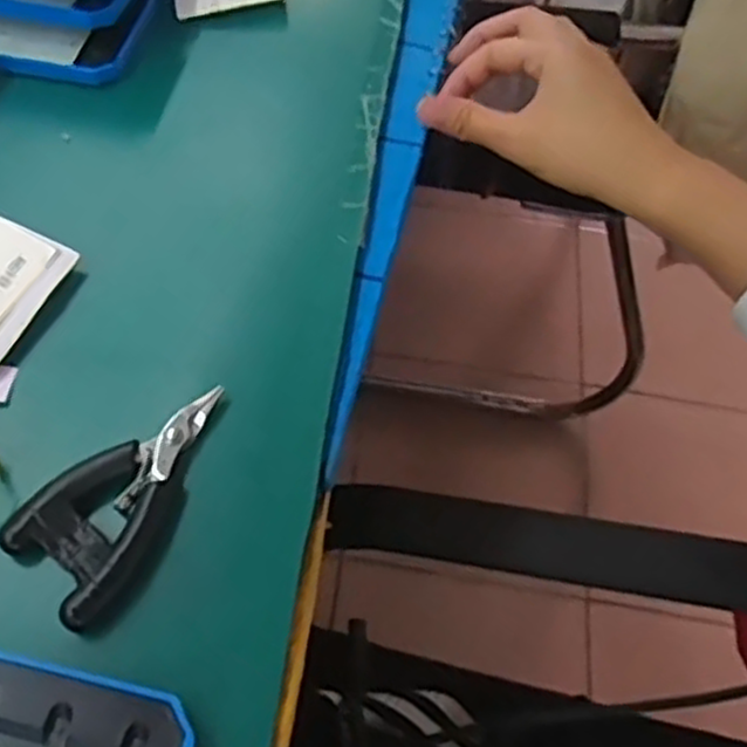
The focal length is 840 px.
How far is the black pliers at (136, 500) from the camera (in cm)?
31.6
